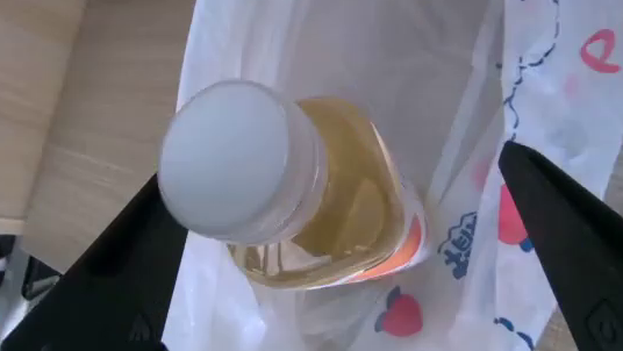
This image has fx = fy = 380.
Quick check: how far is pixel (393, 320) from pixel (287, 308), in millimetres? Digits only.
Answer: 64
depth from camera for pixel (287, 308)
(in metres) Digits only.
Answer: 0.220
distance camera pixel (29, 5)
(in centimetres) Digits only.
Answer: 44.3
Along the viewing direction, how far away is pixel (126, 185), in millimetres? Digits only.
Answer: 393
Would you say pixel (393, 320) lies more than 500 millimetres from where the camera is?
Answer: no
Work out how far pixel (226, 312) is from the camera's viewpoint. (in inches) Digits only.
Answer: 7.6
